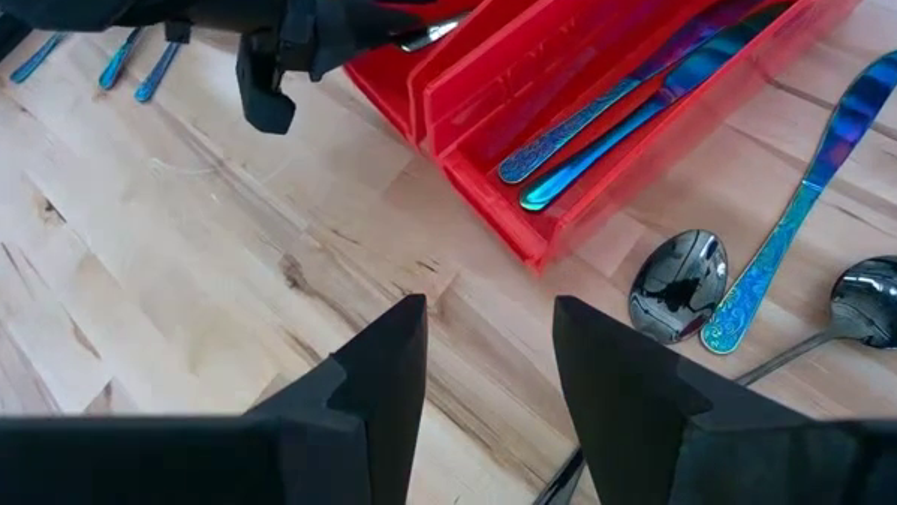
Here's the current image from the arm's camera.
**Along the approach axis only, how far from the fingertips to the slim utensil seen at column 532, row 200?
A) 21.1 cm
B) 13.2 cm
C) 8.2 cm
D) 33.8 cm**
A

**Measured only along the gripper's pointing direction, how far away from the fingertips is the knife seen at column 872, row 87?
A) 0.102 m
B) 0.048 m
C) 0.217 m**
C

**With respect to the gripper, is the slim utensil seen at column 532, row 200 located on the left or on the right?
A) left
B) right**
B

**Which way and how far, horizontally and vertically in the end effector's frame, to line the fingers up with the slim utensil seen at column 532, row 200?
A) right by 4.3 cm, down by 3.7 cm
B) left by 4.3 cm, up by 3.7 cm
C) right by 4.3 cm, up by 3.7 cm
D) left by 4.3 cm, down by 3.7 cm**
A

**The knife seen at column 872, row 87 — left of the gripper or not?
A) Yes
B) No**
B

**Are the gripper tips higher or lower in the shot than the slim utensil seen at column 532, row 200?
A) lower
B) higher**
A

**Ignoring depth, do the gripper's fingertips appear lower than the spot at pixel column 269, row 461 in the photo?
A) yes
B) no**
B

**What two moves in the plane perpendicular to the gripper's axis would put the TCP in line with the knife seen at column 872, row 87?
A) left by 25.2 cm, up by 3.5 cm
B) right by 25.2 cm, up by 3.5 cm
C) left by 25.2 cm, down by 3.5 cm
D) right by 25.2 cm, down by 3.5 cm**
B

